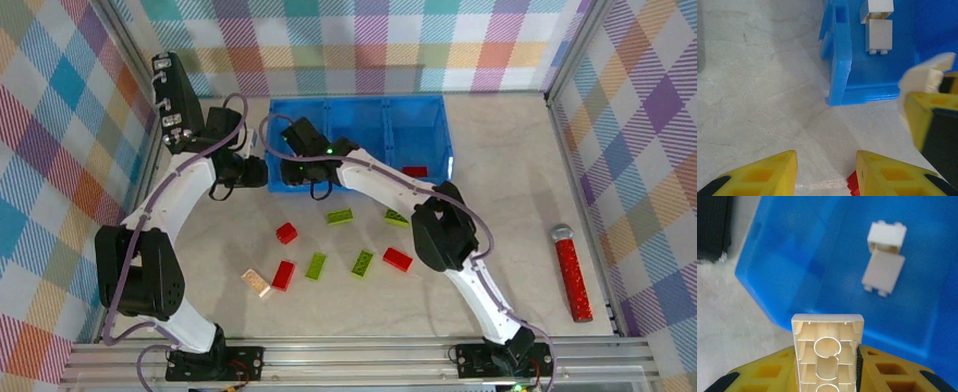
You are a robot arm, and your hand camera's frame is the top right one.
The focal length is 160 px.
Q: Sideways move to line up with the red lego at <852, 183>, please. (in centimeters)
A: 3.5 cm right to line up with the red lego at <852, 183>.
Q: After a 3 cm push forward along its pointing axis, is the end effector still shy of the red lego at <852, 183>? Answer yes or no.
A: Yes
